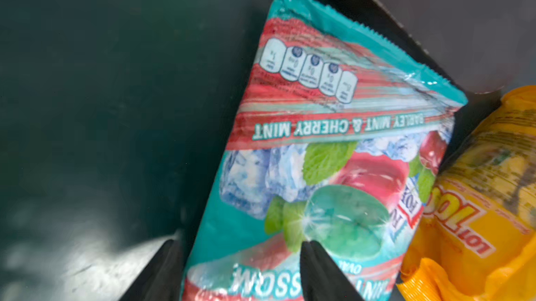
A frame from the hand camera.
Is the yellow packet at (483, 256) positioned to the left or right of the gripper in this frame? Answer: Horizontally, the yellow packet at (483, 256) is offset from the gripper to the right.
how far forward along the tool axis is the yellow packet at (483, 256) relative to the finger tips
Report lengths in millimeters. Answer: The approach depth from the fingertips to the yellow packet at (483, 256) is about 15 millimeters.
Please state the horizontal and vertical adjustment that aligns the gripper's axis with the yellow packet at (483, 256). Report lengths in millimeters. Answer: In the gripper frame, pointing the fingers straight at the yellow packet at (483, 256) calls for a shift of 123 millimeters right and 22 millimeters down.
